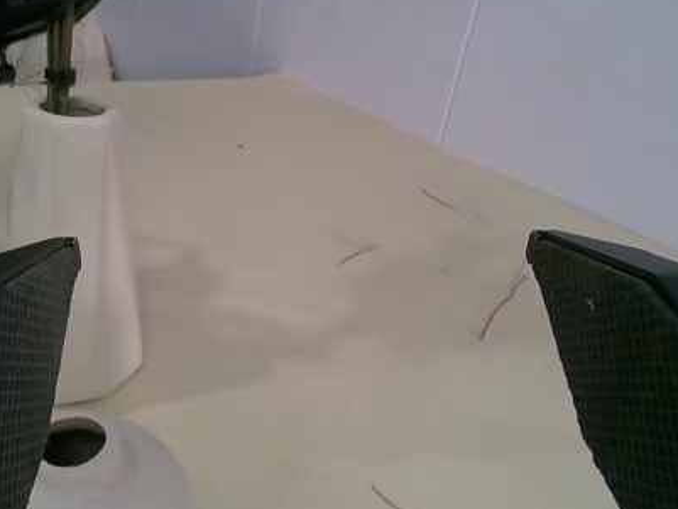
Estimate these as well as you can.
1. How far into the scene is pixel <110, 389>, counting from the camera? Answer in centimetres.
32.7 cm
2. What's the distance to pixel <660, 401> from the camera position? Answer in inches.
3.0 in
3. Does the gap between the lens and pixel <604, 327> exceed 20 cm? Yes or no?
no
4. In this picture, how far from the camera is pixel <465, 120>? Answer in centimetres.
83.6 cm
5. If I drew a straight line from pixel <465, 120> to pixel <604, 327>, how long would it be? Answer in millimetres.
778 mm
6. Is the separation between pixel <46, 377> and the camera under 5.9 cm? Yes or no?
no
